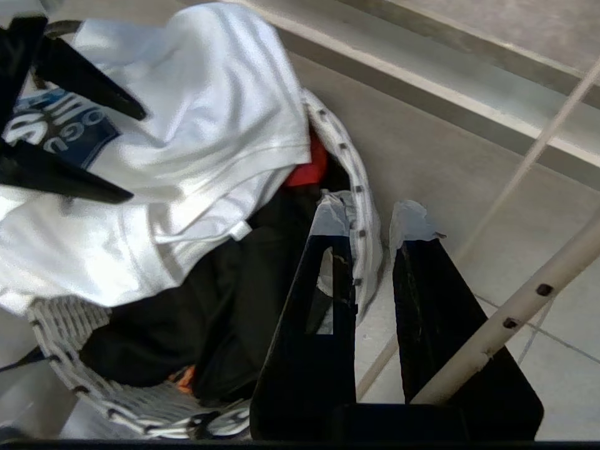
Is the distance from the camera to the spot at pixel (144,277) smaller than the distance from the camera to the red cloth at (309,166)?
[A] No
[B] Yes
[B] Yes
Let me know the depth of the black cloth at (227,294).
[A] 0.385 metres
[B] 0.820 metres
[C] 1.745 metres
[A] 0.385 metres
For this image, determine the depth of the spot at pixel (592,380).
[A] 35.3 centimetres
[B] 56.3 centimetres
[B] 56.3 centimetres
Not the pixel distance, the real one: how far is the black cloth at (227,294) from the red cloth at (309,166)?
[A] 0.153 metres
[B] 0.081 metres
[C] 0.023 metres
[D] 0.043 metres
[A] 0.153 metres
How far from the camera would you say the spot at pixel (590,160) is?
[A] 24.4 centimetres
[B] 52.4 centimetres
[B] 52.4 centimetres
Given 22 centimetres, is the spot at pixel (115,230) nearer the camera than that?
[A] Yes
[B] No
[B] No
